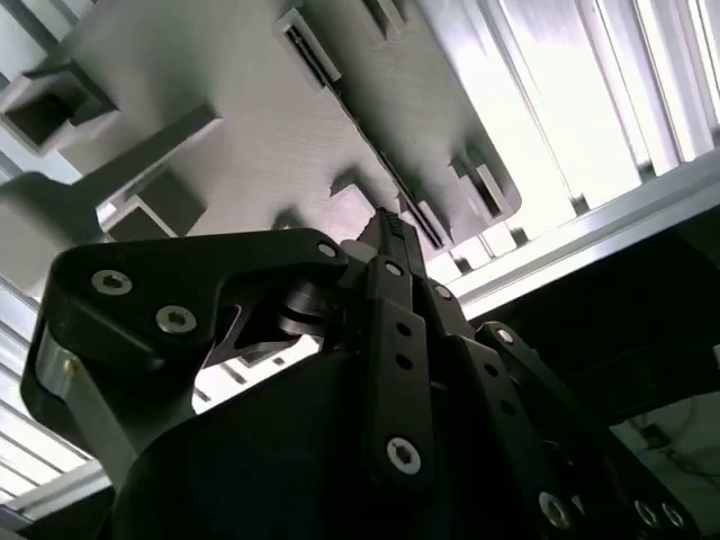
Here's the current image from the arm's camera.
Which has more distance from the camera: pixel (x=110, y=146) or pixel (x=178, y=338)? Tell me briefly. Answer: Probably pixel (x=110, y=146).
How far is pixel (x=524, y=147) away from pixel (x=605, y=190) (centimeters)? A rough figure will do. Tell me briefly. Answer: About 6 cm.
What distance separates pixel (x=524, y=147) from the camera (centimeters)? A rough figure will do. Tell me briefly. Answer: Approximately 25 cm.
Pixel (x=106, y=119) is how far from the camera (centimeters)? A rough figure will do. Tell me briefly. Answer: Maybe 24 cm.
